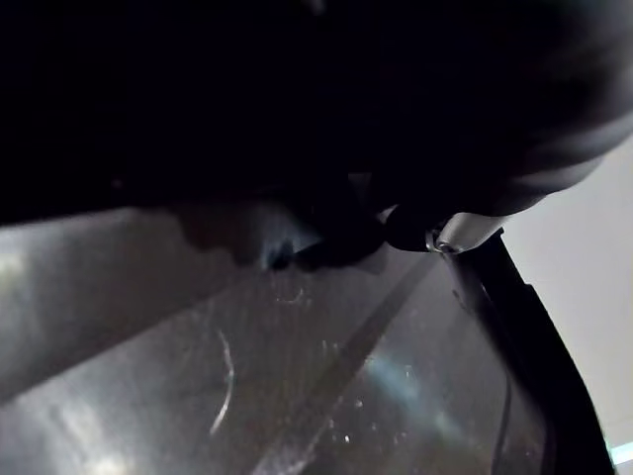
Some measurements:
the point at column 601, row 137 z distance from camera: 5 centimetres
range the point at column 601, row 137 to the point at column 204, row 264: 8 centimetres
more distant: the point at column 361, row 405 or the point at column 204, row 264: The point at column 361, row 405
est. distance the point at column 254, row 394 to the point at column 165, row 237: 4 centimetres
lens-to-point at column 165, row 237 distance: 6 centimetres
